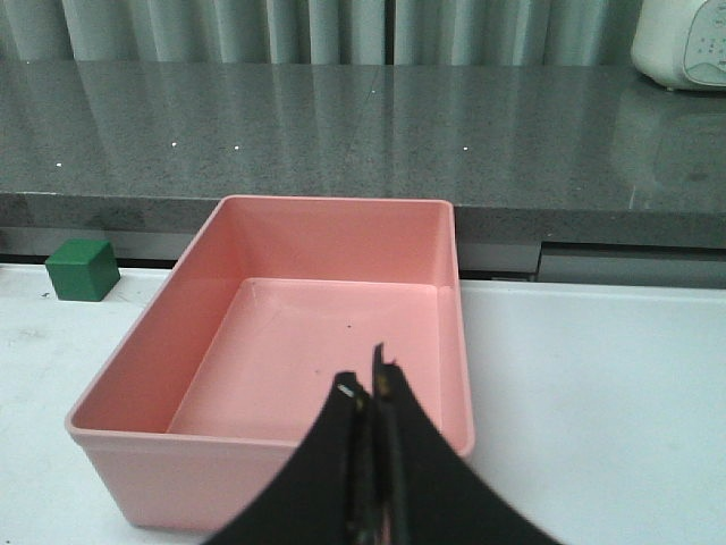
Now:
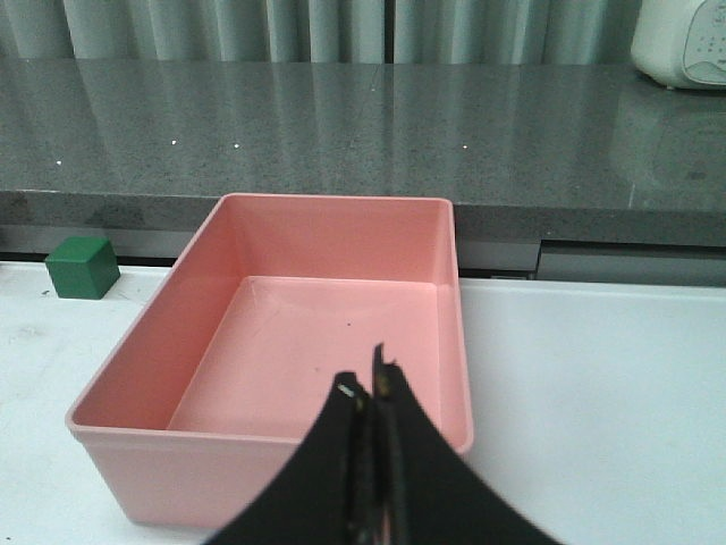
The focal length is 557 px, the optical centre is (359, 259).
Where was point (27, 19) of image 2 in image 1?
[28, 21]
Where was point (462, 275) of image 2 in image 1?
[462, 277]
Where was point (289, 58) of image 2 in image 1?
[290, 60]
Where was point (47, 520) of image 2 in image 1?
[46, 523]
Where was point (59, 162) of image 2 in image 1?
[59, 165]
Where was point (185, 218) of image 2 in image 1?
[186, 220]
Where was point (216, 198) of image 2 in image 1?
[216, 199]
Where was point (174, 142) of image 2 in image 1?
[174, 144]
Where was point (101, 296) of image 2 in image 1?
[101, 299]
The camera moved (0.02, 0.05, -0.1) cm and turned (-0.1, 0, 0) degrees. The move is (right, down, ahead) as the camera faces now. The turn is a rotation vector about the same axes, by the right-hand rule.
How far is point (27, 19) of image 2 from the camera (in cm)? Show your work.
Match in image 1: (28, 21)
Lens distortion: small
Corrected for the turn = (28, 21) rotated by (0.1, 0, 0) degrees = (28, 20)
Parallax in x = 28 - 27 = 1 px, too small to triangulate
Estimated depth: about 116.4 cm
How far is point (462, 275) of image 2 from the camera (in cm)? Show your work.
Match in image 1: (462, 277)
Lens distortion: small
Corrected for the turn = (462, 277) rotated by (0.1, 0, 0) degrees = (462, 276)
Parallax in y = 276 - 275 = 1 px, too small to triangulate
Estimated depth: about 64.6 cm
